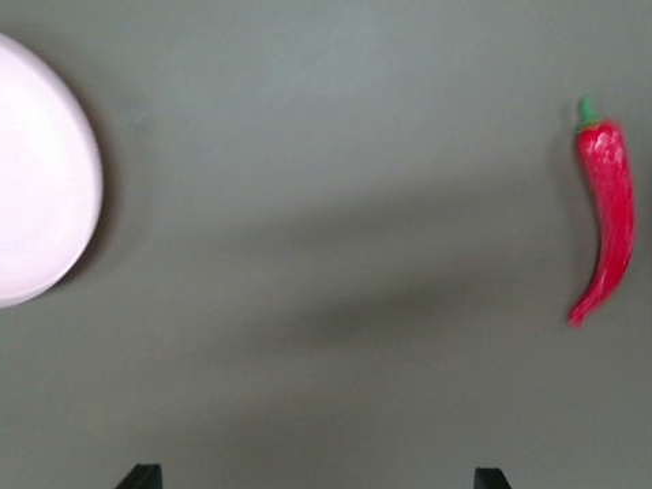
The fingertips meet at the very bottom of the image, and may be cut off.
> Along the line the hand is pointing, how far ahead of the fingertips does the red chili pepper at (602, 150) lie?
approximately 22.8 centimeters
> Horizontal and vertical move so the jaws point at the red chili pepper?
right 18.9 centimeters / up 13.5 centimeters
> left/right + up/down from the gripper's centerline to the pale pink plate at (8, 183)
left 24.8 centimeters / up 11.3 centimeters
